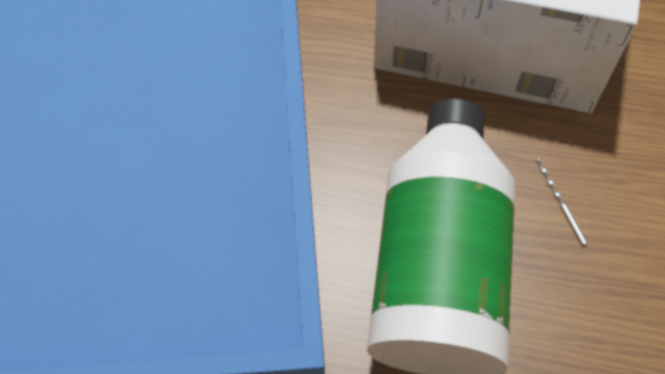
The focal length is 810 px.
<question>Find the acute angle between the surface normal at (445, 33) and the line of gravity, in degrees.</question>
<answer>Approximately 90°.</answer>
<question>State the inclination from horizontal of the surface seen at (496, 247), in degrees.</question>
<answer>Approximately 43°.</answer>
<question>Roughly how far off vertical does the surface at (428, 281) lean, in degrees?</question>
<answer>Approximately 75°.</answer>
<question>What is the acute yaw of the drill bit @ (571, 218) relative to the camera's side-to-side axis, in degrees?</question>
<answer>Approximately 70°.</answer>
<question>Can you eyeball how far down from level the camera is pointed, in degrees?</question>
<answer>Approximately 65°.</answer>
